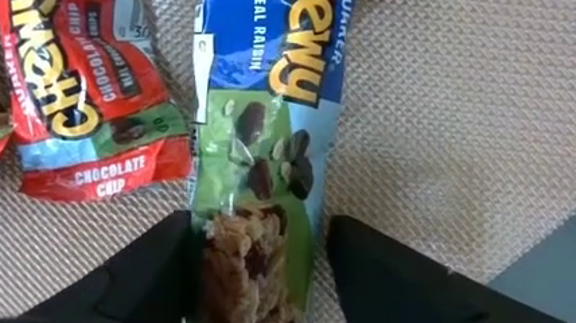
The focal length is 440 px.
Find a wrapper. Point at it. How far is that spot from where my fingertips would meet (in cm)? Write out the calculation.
Where the fingertips would meet: at (271, 236), depth ≈ 11.0 cm
Wrapper: at (100, 124), depth ≈ 9.7 cm
Ahead = object depth − fingertip depth = 9.7 − 11.0 = -1.3 cm
Right of the fingertips ≈ -3.9 cm
Down from the fingertips ≈ -2.7 cm
Straight-line distance = √(ahead² + right² + down²) = √((-1.3)² + (-3.9)² + (-2.7)²) = 4.9 cm
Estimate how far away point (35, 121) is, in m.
0.10
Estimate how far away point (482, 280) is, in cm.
11.4
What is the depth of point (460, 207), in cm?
11.3
